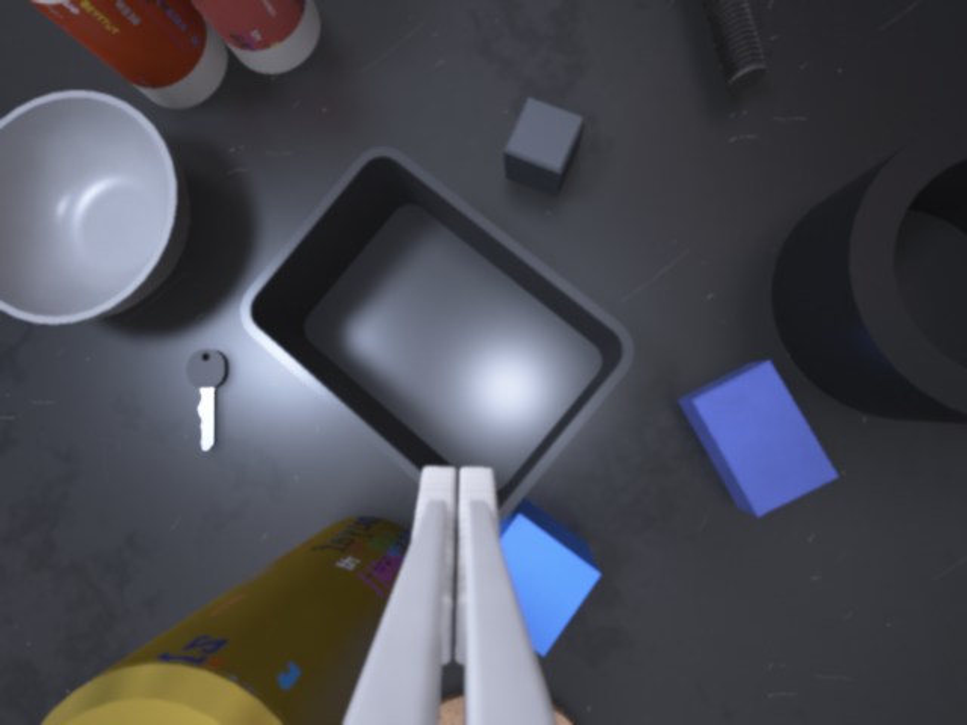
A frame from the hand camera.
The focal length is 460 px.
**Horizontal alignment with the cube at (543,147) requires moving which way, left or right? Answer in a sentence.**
To reach the cube at (543,147), the hand has to go right.

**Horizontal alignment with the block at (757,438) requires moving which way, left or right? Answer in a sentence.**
To reach the block at (757,438), the hand has to go right.

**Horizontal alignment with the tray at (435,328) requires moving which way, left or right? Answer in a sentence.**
To reach the tray at (435,328), the hand has to go left.

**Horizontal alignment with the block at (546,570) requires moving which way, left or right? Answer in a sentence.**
To reach the block at (546,570), the hand has to go right.

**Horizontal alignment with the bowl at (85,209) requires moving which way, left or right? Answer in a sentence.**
To reach the bowl at (85,209), the hand has to go left.

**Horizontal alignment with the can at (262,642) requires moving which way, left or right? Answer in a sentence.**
To reach the can at (262,642), the hand has to go left.

